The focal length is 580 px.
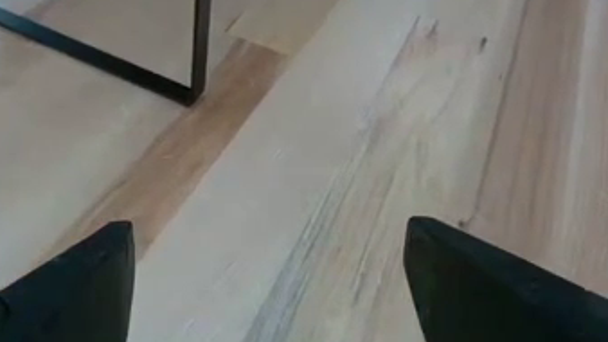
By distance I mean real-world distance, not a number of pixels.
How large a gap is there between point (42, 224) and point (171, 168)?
54 millimetres

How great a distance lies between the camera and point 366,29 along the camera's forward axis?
1.056 feet

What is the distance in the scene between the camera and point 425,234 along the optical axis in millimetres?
103

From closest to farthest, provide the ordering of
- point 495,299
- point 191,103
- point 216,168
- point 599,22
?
point 495,299, point 216,168, point 191,103, point 599,22

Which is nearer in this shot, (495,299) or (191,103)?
(495,299)

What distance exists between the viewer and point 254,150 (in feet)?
0.798

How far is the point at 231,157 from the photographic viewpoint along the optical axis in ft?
0.782

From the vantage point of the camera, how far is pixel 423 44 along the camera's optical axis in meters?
0.321

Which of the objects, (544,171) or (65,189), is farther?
(544,171)

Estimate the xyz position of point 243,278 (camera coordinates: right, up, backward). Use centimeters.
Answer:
(-2.1, -3.7, -20.1)

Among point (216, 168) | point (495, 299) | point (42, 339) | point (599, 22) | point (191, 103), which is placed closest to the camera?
point (42, 339)

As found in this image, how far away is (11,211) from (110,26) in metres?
0.123

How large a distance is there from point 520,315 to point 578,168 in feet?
0.713

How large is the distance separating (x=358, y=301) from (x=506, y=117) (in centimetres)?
13.4

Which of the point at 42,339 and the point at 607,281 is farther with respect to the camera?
the point at 607,281

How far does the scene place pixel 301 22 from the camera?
1.035 feet

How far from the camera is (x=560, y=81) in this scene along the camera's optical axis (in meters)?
0.319

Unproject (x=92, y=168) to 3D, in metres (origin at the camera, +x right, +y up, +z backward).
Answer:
(-0.083, 0.001, -0.220)

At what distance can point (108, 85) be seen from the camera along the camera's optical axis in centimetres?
25.3

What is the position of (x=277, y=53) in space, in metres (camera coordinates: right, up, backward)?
(-0.014, 0.060, -0.294)

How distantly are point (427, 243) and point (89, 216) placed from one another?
0.466 ft

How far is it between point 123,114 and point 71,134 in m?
0.024

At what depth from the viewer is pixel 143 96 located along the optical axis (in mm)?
253
